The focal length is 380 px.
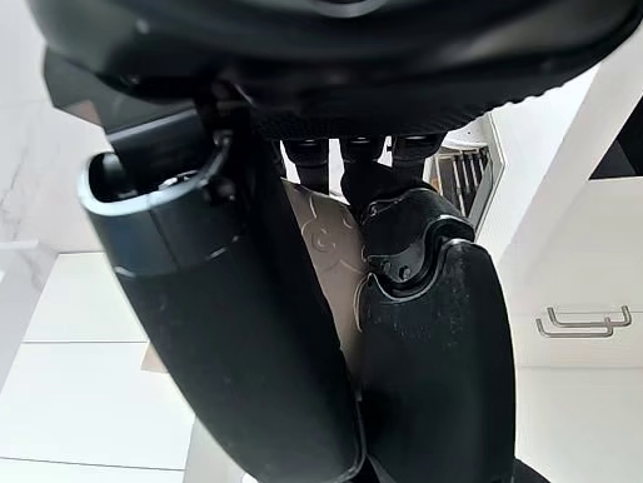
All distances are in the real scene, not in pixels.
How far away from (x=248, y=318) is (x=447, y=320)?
51 mm

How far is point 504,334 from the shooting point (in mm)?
93

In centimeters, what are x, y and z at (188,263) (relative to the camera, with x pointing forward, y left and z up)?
(5.8, 2.1, -0.3)

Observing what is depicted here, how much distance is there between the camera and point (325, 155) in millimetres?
139

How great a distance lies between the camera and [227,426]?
0.074 meters

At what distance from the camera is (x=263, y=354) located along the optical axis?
0.068 m

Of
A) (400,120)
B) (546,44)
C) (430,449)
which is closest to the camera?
(546,44)

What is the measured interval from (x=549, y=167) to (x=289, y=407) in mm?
351

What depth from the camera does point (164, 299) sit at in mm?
60

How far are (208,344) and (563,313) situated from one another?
80.8 cm

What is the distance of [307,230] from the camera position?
4.40 inches

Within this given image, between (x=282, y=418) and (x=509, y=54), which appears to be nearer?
(x=509, y=54)

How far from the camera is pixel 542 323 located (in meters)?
0.772

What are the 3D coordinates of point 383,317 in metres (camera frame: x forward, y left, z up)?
(0.103, -0.017, -0.021)

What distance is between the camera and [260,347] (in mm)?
68

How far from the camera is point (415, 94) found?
53 mm

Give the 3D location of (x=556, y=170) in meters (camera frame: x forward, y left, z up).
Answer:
(0.340, -0.207, 0.063)

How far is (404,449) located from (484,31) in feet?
0.322

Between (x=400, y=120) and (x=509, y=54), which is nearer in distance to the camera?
(x=509, y=54)

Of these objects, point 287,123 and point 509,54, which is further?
point 287,123

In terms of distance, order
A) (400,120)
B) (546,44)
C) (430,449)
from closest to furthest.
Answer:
1. (546,44)
2. (400,120)
3. (430,449)

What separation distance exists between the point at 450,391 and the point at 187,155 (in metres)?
0.080

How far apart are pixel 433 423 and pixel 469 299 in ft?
0.109
